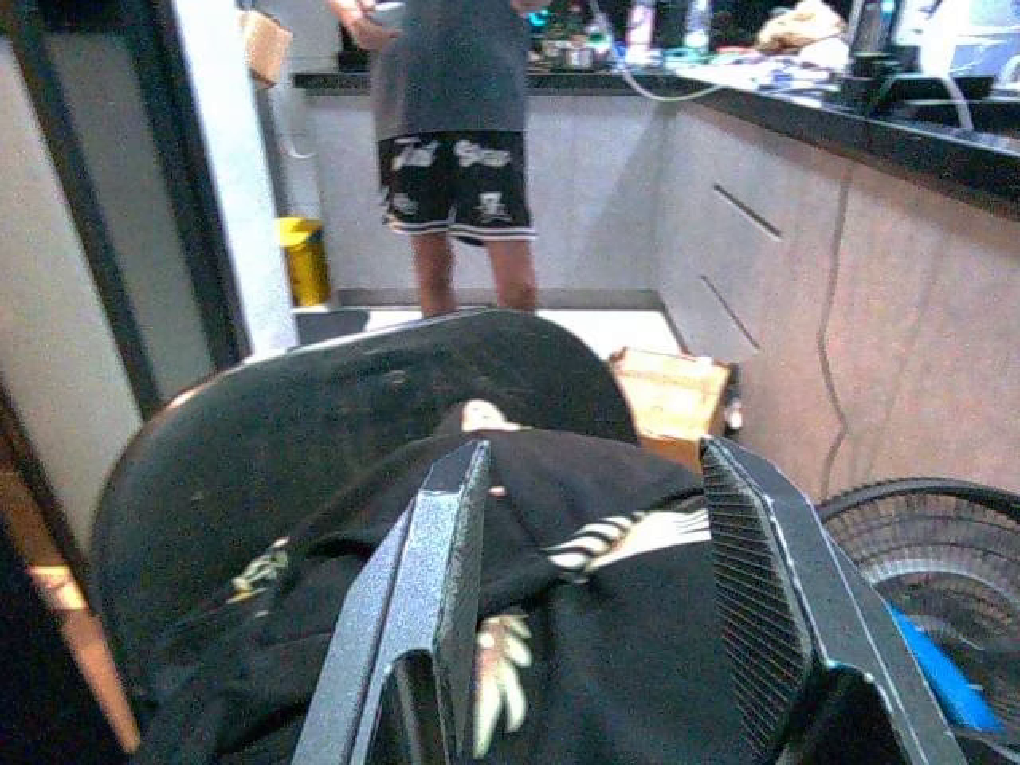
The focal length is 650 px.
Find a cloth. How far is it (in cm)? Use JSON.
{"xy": [448, 182], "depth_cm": 115.7}
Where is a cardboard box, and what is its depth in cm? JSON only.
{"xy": [671, 391], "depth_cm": 126.2}
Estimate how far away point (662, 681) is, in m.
0.21
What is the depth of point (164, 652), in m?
0.30
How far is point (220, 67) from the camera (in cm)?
89.8
